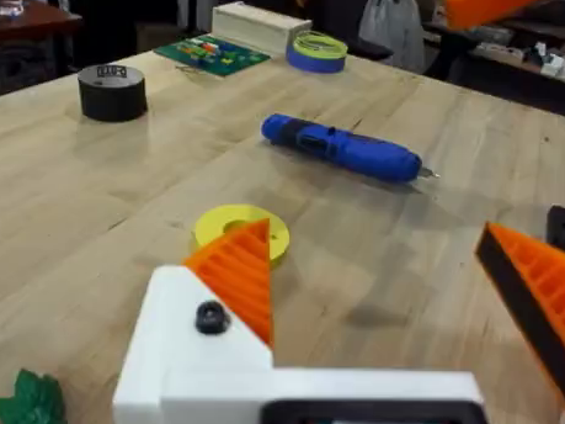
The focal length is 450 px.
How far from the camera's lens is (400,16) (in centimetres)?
160.6

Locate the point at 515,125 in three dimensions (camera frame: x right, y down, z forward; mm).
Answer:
(405, -151, 791)

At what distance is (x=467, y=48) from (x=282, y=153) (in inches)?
58.85

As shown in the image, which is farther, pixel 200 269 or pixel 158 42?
pixel 158 42

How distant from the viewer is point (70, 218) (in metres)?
0.424

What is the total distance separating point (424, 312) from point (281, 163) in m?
0.261

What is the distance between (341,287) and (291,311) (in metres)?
0.058

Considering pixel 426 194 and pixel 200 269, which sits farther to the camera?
pixel 426 194

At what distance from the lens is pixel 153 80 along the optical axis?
2.386 feet

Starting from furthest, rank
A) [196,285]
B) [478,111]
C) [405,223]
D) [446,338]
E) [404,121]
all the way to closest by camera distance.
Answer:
[478,111]
[404,121]
[405,223]
[446,338]
[196,285]

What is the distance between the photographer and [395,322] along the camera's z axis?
0.380 metres

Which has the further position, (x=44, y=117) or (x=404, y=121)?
(x=404, y=121)

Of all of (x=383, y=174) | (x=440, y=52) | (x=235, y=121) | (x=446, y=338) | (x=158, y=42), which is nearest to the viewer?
(x=446, y=338)

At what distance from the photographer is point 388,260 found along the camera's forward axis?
0.445m

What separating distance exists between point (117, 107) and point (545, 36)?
5.879 feet

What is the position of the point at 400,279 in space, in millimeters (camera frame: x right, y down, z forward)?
(111, 63, 426)

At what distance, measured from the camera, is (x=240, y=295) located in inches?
6.12

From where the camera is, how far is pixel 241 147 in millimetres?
589

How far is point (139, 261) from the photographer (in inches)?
15.45

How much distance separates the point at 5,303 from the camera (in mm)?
336

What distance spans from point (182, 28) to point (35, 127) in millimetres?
2306

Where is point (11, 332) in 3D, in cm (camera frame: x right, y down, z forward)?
(-19.5, 8.6, 31.7)

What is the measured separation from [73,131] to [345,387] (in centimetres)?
55.4
